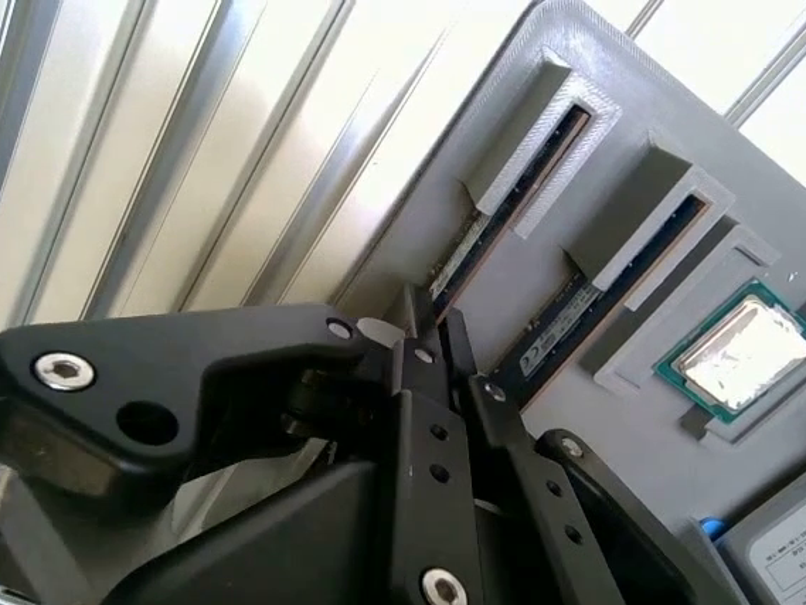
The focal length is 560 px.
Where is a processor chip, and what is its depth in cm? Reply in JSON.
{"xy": [754, 340], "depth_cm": 16.1}
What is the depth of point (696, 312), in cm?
15.9
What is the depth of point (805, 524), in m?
0.189
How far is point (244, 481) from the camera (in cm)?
20.4
